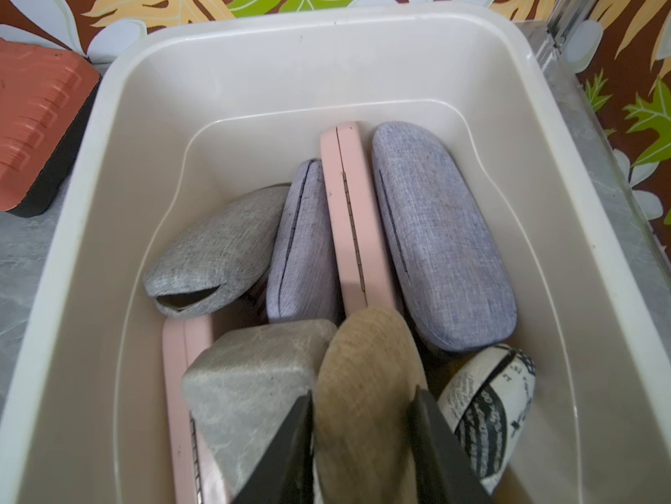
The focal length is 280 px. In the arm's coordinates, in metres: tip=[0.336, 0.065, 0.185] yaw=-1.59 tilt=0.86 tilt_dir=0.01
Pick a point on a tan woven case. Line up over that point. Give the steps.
Tan woven case: pixel (366, 349)
Where the gripper would land: (355, 412)
Offset right in the picture ~ 0.004 m
Offset up in the picture ~ 0.018 m
Picture right, in the arm's axes = (cos(yaw), sin(yaw)) = (cos(-1.59), sin(-1.59)) = (-0.019, -1.000)
Picture up, in the arm's axes = (-sin(yaw), cos(yaw)) = (1.000, -0.019)
Move = offset right * picture right + offset up * picture up = 0.004 * (-0.019, -1.000) + 0.018 * (1.000, -0.019) = (0.018, -0.004) m
Goal = tip + move = (0.336, 0.065) + (0.018, -0.004) = (0.354, 0.061) m
Length of the move = sqrt(0.018**2 + (-0.004)**2) = 0.018 m
Lined up already (within 0.02 m)? 0.018 < 0.02, so yes
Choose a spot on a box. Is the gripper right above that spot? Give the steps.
Box: pixel (83, 218)
Where the gripper would land: (355, 412)
Offset right in the picture ~ -0.117 m
Offset up in the picture ~ 0.068 m
Picture right, in the arm's axes = (cos(yaw), sin(yaw)) = (cos(-1.59), sin(-1.59)) = (-0.019, -1.000)
Picture up, in the arm's axes = (-sin(yaw), cos(yaw)) = (1.000, -0.019)
Move = offset right * picture right + offset up * picture up = -0.117 * (-0.019, -1.000) + 0.068 * (1.000, -0.019) = (0.070, 0.116) m
Goal = tip + move = (0.336, 0.065) + (0.070, 0.116) = (0.406, 0.181) m
Length of the move = sqrt(0.070**2 + 0.116**2) = 0.135 m
Lined up (within 0.02 m)? 0.135 >= 0.02, so no
